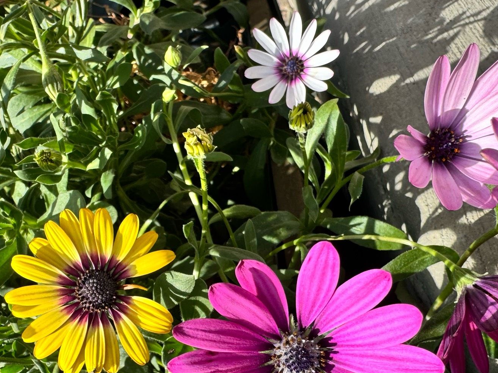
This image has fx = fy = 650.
Operator: How wide is the white daisy with purple center from the gripper's point of view?
Robot: 39 mm
Operator: So how far is the yellow daisy flower at (88, 292) from the white daisy with purple center at (291, 61)?
Robot: 138 mm
Operator: Tell me: the white daisy with purple center or the yellow daisy flower at (88, 292), which is nearer the camera?
Robot: the yellow daisy flower
